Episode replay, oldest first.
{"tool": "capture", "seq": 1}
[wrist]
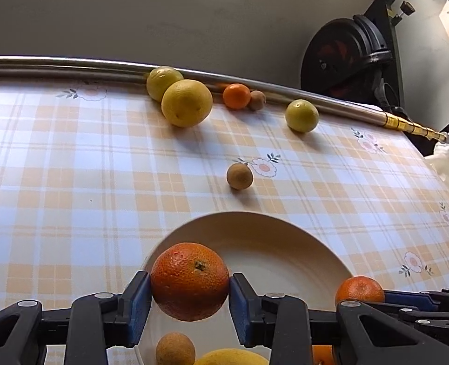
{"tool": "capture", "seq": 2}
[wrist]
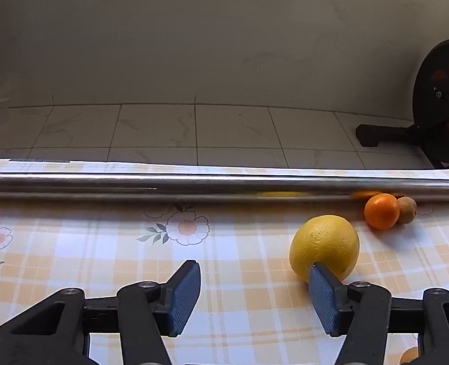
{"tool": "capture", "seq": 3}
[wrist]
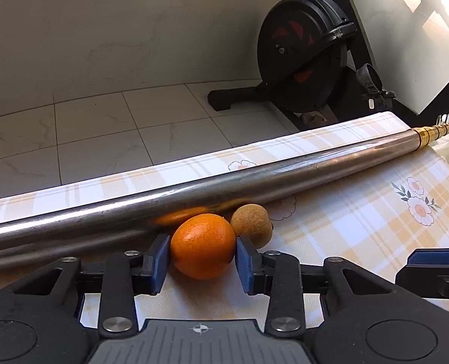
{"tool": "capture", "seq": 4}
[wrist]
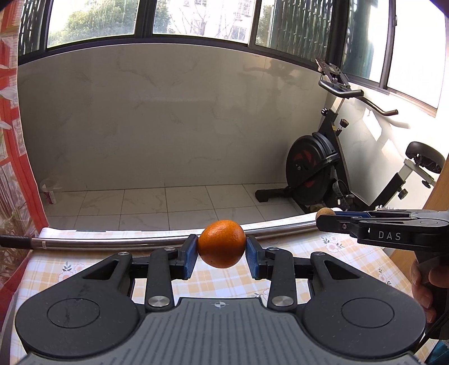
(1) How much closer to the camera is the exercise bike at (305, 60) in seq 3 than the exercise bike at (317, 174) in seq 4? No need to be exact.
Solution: 0.27 m
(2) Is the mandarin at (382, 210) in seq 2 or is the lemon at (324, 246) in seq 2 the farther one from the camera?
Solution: the mandarin
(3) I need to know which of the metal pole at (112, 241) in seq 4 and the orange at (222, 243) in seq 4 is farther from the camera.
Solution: the metal pole
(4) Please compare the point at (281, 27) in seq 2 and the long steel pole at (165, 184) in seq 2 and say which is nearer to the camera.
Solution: the long steel pole at (165, 184) in seq 2
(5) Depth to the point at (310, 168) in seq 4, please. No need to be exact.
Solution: 1.25 m
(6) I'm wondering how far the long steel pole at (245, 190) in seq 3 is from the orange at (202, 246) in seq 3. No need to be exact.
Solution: 0.06 m
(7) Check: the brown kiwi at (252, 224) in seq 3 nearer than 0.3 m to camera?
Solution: yes
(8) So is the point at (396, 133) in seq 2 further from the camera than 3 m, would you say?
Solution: no
